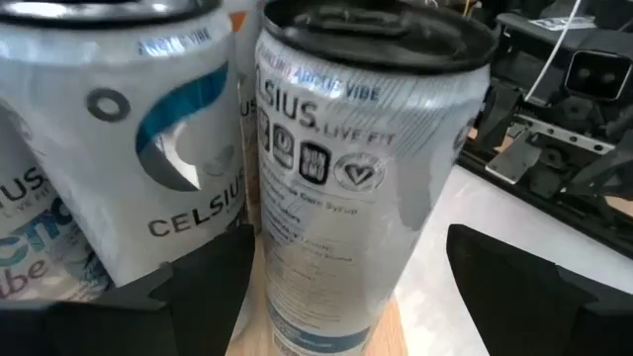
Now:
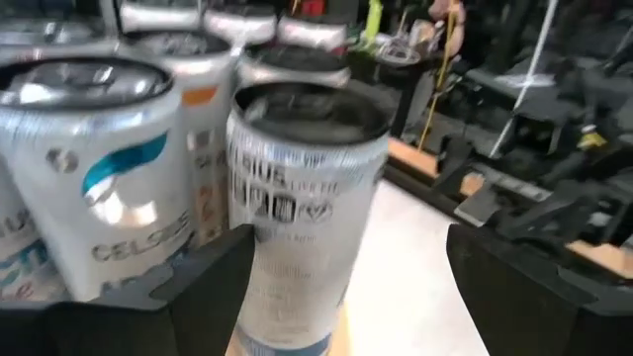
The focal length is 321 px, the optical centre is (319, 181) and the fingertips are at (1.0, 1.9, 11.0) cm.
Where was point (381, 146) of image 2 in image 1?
[477, 84]
